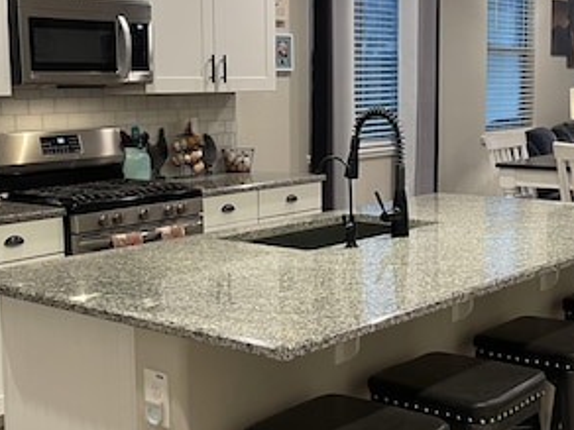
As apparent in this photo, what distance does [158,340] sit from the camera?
2053 millimetres

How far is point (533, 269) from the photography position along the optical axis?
2.44 m

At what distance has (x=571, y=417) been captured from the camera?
2.59m

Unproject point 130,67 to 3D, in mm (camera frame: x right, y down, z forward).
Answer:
(-738, -696, 4364)

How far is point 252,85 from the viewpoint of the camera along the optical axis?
5.12m

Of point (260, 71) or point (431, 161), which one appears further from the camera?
point (431, 161)

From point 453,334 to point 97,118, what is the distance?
2.40 m

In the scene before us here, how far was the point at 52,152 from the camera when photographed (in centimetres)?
435

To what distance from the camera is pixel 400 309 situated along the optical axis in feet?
6.62

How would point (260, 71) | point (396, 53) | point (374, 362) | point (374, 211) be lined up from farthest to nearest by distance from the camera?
1. point (396, 53)
2. point (260, 71)
3. point (374, 211)
4. point (374, 362)

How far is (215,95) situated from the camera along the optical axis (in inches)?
207

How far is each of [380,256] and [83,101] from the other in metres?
2.42

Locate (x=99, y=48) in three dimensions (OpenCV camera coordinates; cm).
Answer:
(-86, -77, 423)

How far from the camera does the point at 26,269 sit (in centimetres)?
249

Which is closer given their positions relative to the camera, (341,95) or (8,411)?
(8,411)

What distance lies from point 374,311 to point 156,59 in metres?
2.86

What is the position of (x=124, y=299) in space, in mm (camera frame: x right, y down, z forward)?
(-369, 192, 2115)

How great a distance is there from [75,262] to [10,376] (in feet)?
1.16

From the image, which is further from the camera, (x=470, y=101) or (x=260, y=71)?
(x=470, y=101)

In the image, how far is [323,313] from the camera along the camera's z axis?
1.98 metres

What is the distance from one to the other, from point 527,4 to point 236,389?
6716mm

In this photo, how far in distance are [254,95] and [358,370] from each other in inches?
126

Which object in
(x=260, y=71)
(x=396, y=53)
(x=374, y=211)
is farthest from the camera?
(x=396, y=53)
